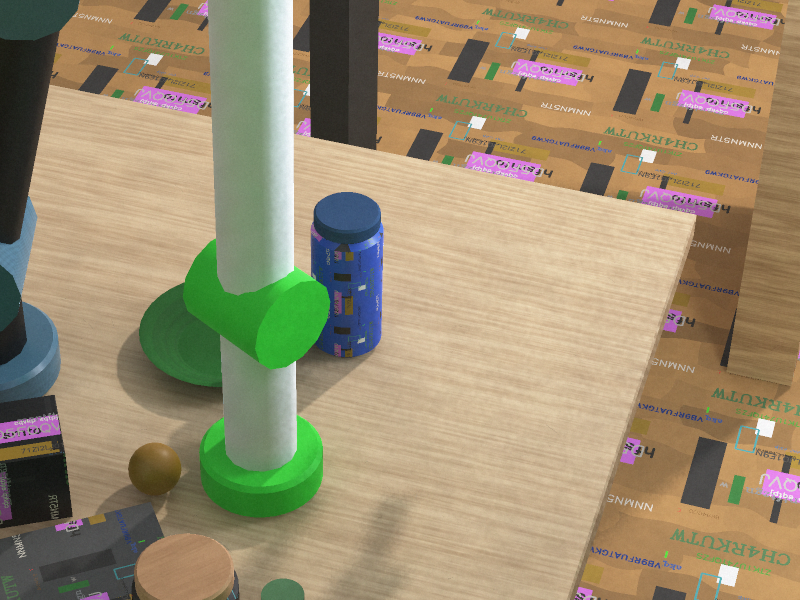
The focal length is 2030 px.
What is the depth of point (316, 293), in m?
1.530
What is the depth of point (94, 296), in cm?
184.4
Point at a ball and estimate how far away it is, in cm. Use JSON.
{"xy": [154, 469], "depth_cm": 162.5}
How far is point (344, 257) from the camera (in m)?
1.707
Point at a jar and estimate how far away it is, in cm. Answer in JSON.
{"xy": [349, 271], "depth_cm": 171.7}
